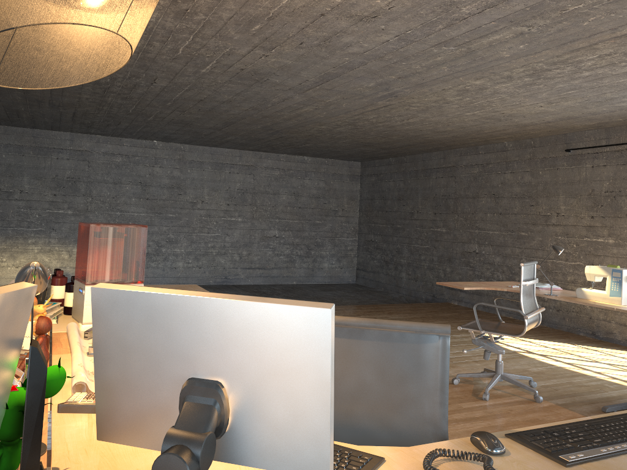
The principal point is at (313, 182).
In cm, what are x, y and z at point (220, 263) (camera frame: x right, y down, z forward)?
(-177, 153, 1023)

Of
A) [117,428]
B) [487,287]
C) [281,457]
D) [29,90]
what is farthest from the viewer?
[29,90]

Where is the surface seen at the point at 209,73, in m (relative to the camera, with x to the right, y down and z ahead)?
(-0.93, -0.98, 4.83)

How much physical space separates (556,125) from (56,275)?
18.6ft

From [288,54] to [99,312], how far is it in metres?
3.36

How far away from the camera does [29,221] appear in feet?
29.1

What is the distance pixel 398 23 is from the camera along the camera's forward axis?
134 inches

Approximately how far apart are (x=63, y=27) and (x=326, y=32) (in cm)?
225

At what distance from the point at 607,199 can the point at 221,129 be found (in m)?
5.21

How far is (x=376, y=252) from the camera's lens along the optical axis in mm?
10828

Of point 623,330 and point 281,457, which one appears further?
point 623,330

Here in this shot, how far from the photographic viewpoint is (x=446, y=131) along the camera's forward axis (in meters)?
7.25

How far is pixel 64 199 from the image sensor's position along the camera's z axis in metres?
9.11

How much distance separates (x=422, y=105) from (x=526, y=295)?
7.77 ft

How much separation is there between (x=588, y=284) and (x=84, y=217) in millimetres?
7752

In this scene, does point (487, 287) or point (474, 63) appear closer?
point (474, 63)

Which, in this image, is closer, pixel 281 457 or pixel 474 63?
pixel 281 457

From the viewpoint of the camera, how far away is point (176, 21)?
3548mm

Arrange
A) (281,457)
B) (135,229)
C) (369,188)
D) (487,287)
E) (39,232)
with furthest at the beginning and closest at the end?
(369,188) → (39,232) → (487,287) → (135,229) → (281,457)

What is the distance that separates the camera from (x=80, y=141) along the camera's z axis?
9.25 m

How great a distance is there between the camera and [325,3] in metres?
3.14

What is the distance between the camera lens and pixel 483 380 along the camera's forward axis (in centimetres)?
445

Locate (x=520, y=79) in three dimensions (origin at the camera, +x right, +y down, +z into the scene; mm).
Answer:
(1743, -866, 4559)
